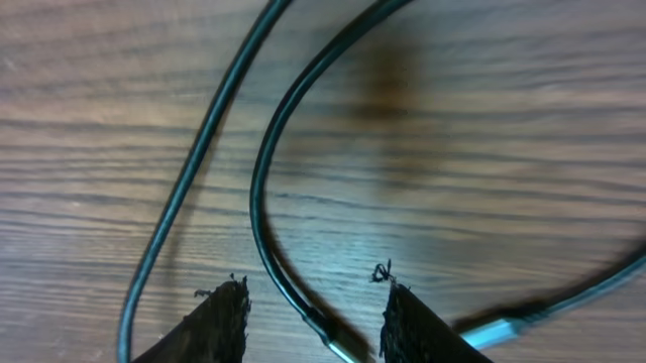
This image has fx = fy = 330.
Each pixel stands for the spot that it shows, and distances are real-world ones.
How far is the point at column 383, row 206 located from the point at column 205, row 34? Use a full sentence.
distance from the point at column 383, row 206 to the point at column 205, row 34 is roughly 8 centimetres
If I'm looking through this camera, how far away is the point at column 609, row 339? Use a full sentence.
From the lens, the point at column 609, row 339 is about 13 centimetres away.
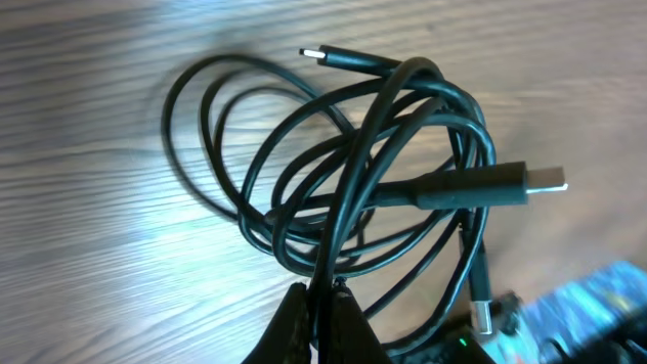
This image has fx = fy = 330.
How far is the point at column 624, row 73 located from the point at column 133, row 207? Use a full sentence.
distance from the point at column 624, row 73 to the point at column 133, row 207 is roughly 54 centimetres
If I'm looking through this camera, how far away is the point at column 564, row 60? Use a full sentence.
From the lens, the point at column 564, row 60 is about 34 centimetres away.
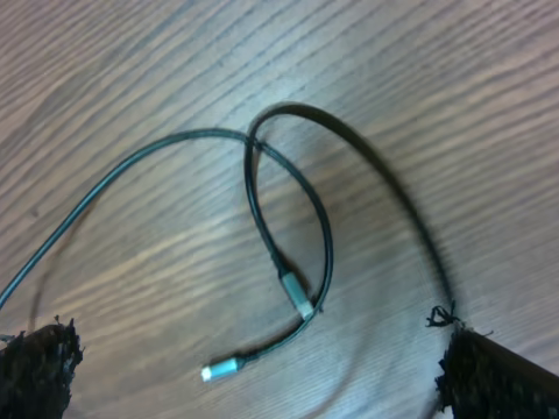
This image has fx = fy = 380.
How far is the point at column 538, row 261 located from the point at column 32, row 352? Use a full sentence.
distance from the point at column 538, row 261 to the point at column 32, row 352 is roughly 26 centimetres
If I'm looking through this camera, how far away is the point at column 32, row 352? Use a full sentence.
From the lens, the point at column 32, row 352 is about 7 centimetres away.
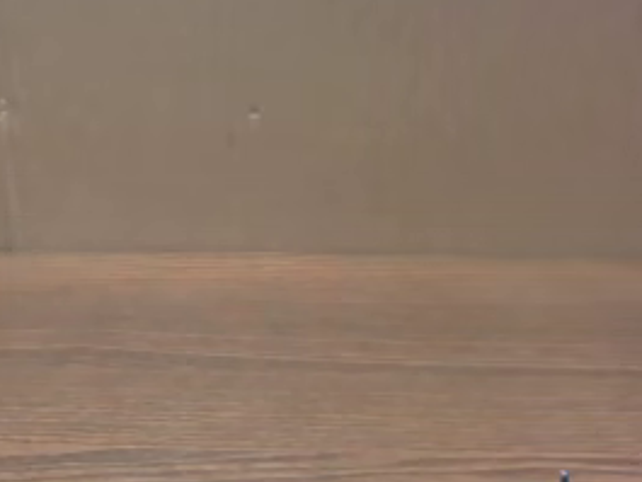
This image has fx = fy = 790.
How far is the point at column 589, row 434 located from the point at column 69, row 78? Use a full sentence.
distance from the point at column 589, row 434 to the point at column 69, row 78 is roughly 42 centimetres
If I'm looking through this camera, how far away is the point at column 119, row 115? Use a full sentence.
From the lens, the point at column 119, row 115 is about 58 centimetres away.
